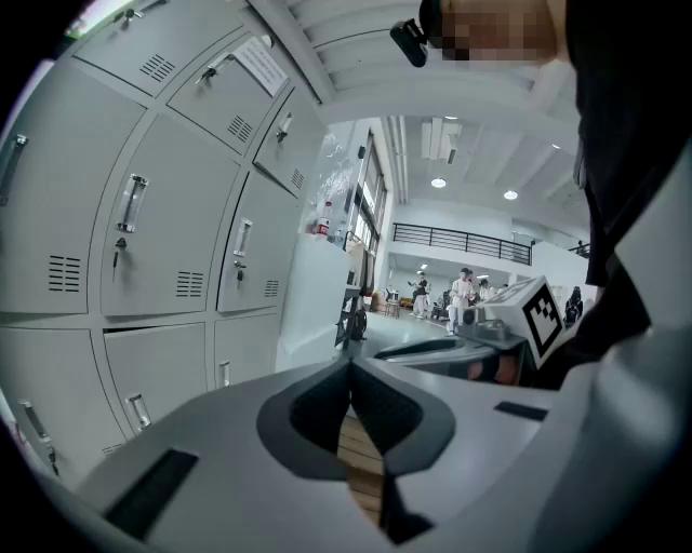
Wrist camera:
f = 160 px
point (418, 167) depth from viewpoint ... 4.64 m
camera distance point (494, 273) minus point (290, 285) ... 4.00 m
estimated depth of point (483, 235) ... 4.82 m
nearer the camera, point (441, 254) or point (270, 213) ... Point (270, 213)
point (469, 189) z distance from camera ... 4.78 m
